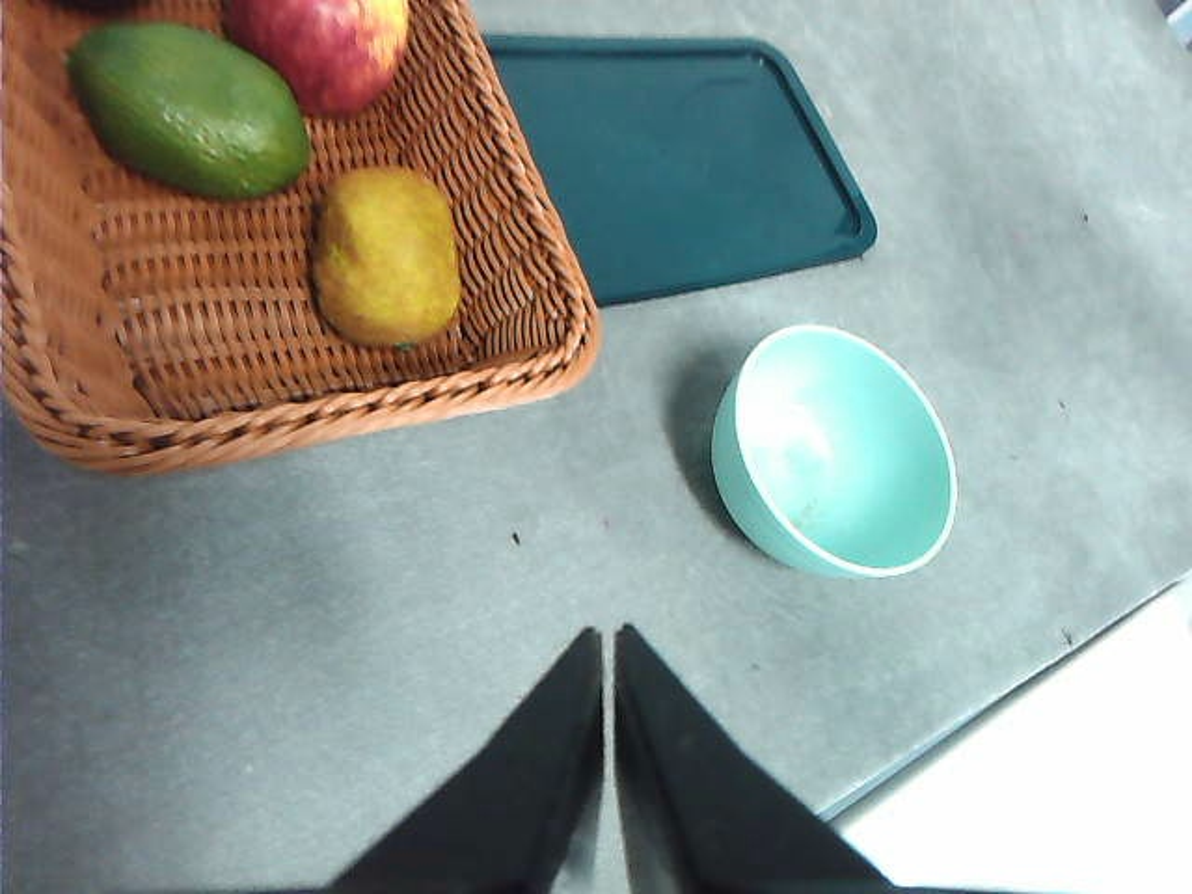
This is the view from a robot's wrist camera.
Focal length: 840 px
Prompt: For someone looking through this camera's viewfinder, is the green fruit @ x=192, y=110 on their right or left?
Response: left

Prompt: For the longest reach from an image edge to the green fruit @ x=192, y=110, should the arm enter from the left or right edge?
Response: right

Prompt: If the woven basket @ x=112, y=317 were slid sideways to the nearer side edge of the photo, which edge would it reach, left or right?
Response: left

